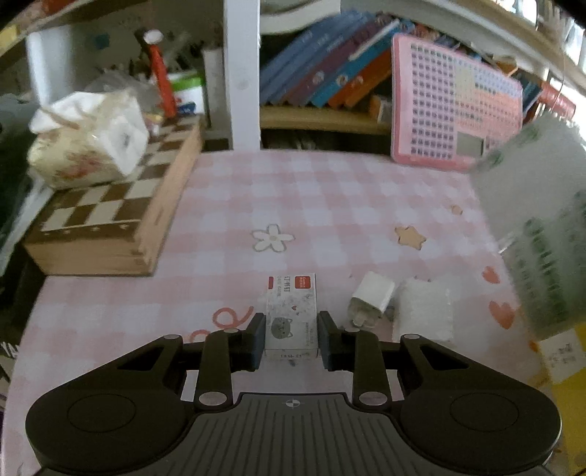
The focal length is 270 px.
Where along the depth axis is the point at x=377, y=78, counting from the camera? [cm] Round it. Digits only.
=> 38
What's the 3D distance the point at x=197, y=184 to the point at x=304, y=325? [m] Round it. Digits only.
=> 0.25
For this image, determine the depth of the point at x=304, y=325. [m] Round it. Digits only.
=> 0.14
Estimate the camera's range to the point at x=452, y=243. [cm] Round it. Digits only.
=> 27
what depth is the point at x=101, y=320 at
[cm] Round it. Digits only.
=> 18
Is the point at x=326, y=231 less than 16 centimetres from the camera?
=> No.
